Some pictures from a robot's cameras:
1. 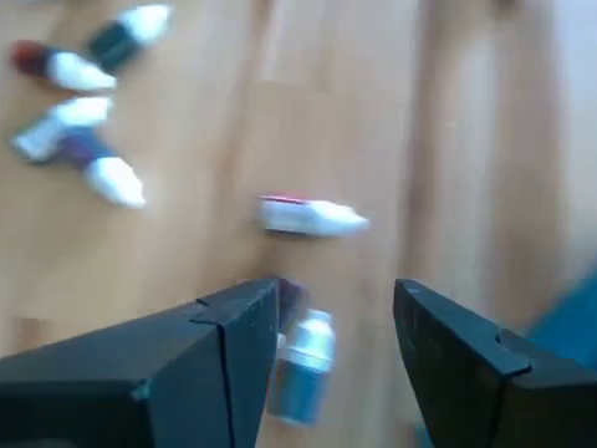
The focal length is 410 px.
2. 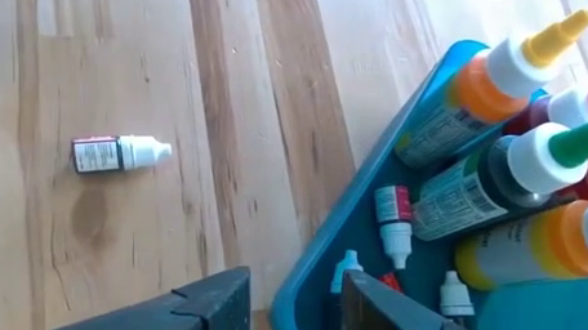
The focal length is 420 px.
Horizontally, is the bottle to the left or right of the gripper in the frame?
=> right
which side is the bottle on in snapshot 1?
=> left
